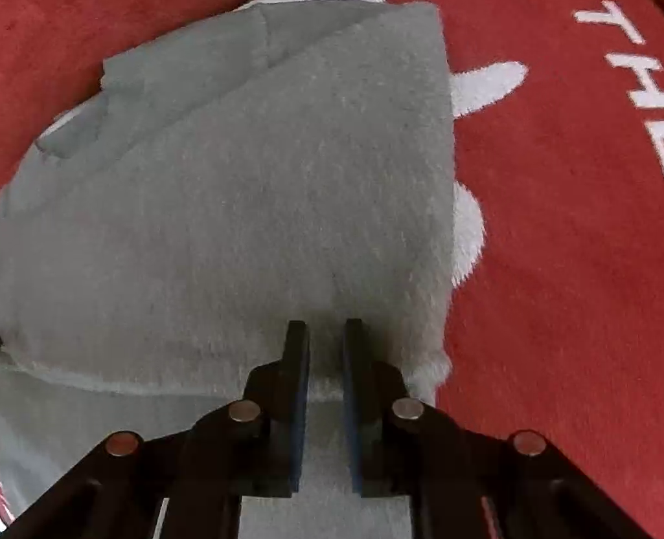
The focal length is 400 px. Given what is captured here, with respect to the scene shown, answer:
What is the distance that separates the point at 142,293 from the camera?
182 millimetres

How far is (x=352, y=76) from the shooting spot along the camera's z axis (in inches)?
5.86

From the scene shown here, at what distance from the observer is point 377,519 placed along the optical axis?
0.407ft

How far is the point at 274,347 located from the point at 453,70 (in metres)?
0.137

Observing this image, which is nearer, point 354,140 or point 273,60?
point 354,140

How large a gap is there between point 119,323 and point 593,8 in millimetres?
294

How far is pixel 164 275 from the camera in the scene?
0.177 metres

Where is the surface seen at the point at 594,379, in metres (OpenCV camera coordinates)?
(0.094, 0.042, 0.118)

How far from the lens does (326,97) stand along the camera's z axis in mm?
152

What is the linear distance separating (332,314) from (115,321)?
12.5 cm

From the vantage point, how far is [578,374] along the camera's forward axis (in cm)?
12.0

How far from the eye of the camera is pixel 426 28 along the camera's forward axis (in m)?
0.142

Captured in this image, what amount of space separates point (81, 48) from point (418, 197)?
21.8 centimetres

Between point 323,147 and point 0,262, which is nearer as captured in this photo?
point 323,147

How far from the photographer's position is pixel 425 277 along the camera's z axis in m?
0.130

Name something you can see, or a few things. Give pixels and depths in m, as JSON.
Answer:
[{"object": "sweater", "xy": [234, 193], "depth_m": 0.165}]

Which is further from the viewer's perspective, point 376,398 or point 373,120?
point 373,120

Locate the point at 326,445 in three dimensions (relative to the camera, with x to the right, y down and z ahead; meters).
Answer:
(-0.002, 0.065, 0.136)
